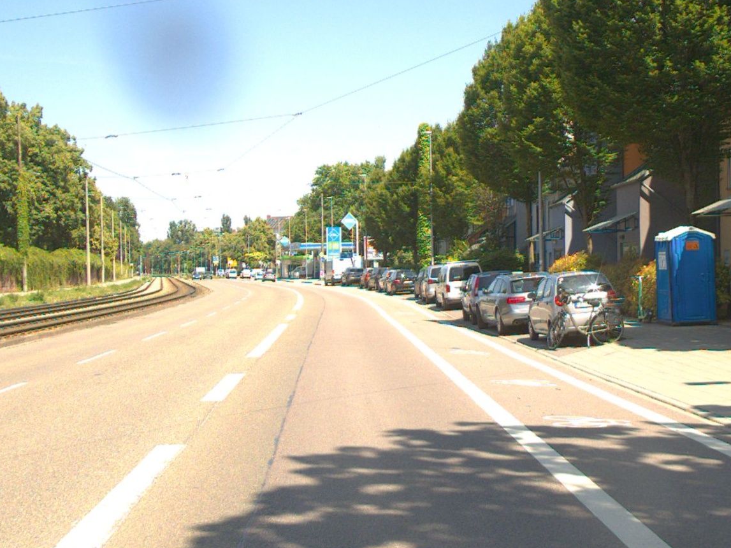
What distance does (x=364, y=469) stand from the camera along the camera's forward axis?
26.3ft

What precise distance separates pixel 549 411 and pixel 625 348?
9.00m

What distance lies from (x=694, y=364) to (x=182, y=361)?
8.48 m

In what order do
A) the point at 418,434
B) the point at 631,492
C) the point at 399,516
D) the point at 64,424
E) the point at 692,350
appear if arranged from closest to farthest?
the point at 399,516
the point at 631,492
the point at 418,434
the point at 64,424
the point at 692,350

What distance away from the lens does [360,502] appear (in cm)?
688

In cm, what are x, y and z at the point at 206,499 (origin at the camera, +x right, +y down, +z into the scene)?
(-106, 143, 688)

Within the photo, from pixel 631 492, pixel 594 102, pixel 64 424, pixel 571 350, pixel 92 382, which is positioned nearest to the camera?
pixel 631 492

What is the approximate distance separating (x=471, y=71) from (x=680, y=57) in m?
23.8

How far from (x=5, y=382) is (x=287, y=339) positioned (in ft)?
25.3

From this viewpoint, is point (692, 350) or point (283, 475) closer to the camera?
point (283, 475)

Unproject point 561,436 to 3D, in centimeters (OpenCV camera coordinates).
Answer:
(186, 147, 980)

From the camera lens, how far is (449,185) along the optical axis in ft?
222

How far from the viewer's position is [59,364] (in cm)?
1794

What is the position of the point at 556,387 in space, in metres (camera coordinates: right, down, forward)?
(2.63, 1.49, 14.24)

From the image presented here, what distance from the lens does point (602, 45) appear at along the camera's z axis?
2699 centimetres

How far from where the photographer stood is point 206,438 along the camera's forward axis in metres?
9.40

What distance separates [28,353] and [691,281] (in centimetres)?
1515

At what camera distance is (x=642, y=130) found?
2788cm

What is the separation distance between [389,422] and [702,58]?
18.8 metres

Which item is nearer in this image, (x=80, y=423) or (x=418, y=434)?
(x=418, y=434)

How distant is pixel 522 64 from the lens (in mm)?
39406

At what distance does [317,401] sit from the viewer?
11814mm

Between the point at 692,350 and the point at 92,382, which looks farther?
the point at 692,350
